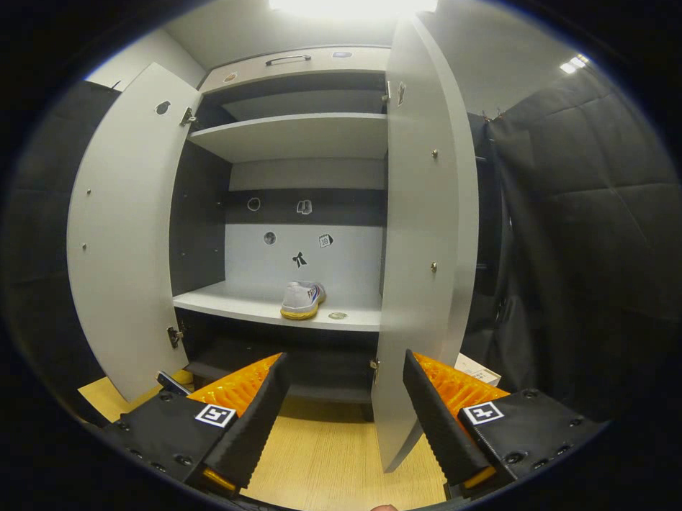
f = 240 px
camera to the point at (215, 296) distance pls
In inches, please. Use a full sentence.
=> The range from the camera to the point at (215, 296) is 19.5 inches.
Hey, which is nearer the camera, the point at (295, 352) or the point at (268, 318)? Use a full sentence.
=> Between the point at (268, 318) and the point at (295, 352), the nearer to the camera turns out to be the point at (268, 318).
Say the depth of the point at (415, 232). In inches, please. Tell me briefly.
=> The point at (415, 232) sits 8.6 inches from the camera.
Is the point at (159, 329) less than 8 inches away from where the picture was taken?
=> nope
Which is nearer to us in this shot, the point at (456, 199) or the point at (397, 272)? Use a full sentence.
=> Between the point at (456, 199) and the point at (397, 272), the one that comes first in depth is the point at (456, 199).
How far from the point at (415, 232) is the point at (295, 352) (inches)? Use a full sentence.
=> The real-world distance between the point at (295, 352) and the point at (415, 232) is approximately 19.7 inches.
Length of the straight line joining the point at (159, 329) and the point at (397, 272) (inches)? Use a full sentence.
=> The distance separating the point at (159, 329) and the point at (397, 272) is roughly 19.6 inches.
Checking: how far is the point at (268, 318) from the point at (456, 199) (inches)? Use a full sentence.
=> The estimated distance from the point at (456, 199) to the point at (268, 318) is 15.5 inches.
